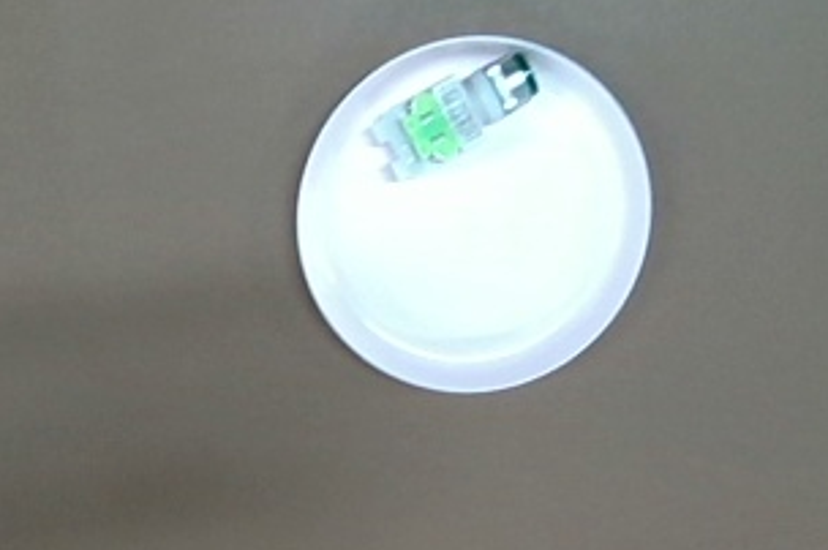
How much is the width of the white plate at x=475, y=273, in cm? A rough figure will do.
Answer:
18cm.
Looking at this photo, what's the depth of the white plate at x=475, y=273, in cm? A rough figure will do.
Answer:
57cm.
